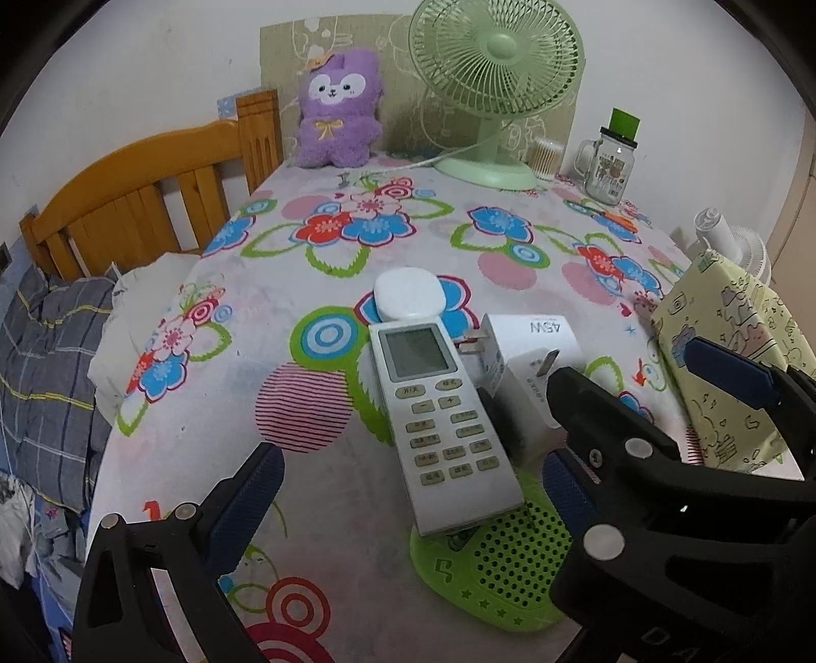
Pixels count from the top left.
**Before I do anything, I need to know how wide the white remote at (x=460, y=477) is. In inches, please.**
1.7 inches

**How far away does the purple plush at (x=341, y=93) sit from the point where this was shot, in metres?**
0.335 metres

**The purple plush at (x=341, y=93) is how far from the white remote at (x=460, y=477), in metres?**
0.506 metres

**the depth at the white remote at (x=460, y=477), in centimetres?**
11.6 centimetres

